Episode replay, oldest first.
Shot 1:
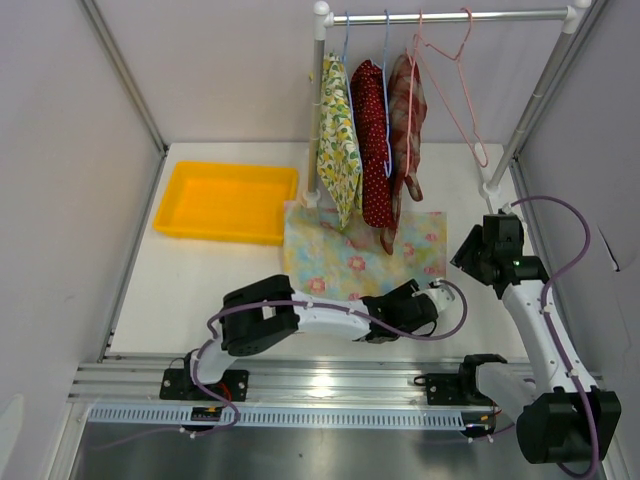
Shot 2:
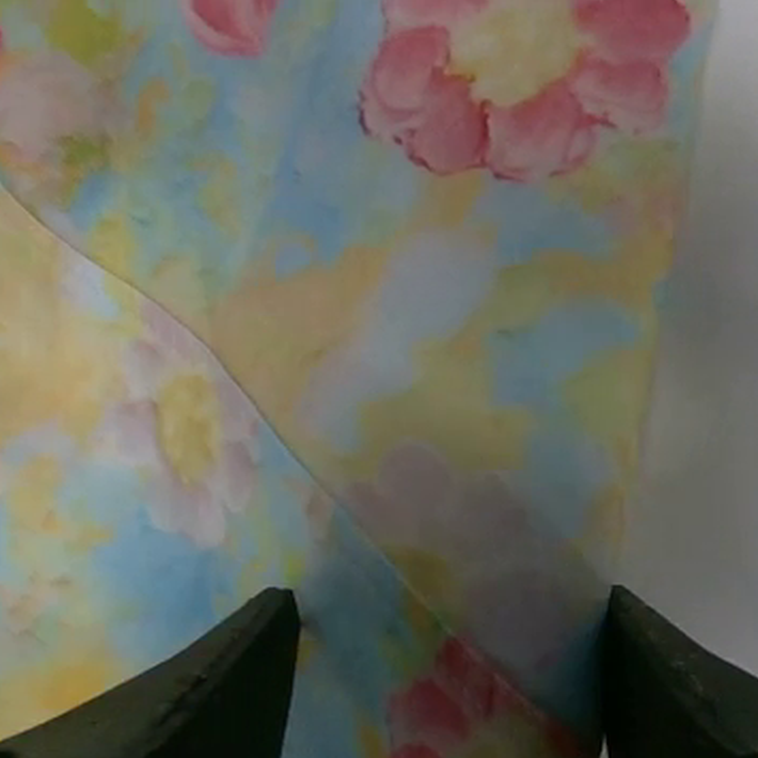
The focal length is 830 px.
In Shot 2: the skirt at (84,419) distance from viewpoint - 0.18 meters
